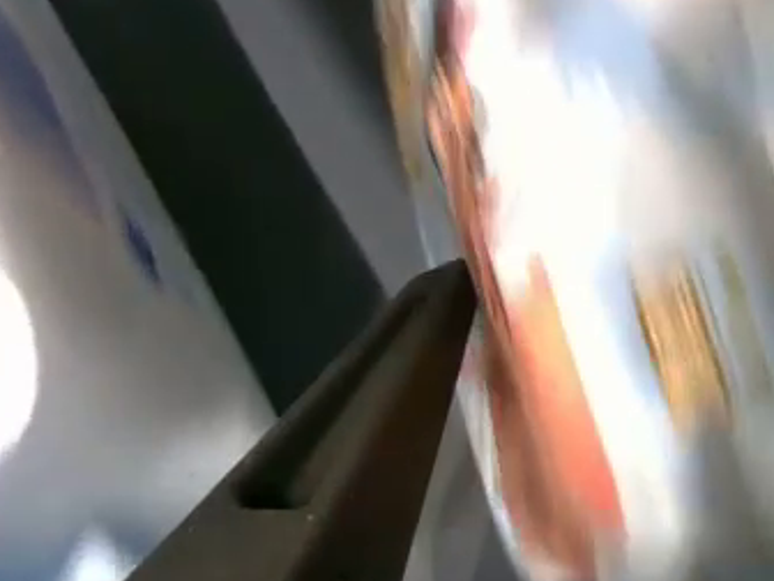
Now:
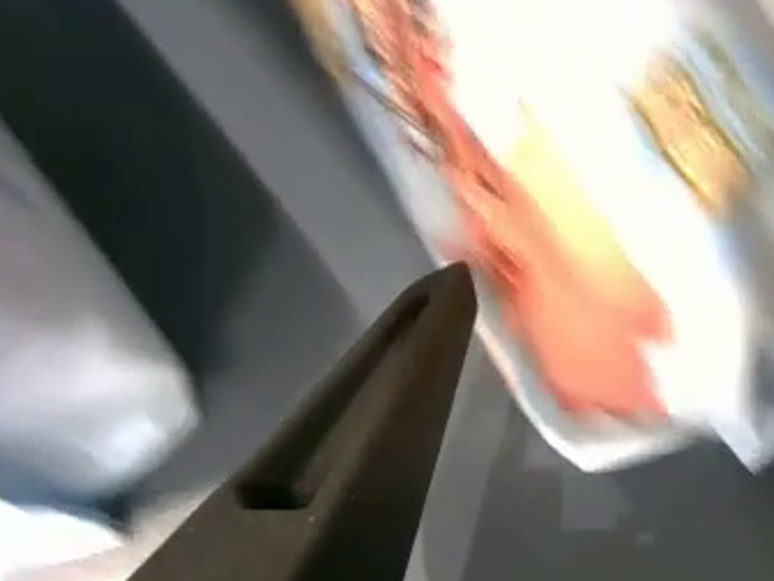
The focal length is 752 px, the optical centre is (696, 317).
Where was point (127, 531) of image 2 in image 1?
hidden
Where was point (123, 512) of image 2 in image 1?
hidden
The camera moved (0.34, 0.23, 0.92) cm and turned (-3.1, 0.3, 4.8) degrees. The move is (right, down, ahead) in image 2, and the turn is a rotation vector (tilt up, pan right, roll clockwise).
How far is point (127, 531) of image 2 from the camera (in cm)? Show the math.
In image 1: hidden, so can't triangulate
Depth ~ 14.3 cm
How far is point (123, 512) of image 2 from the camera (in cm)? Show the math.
In image 1: hidden, so can't triangulate
Depth ~ 14.3 cm
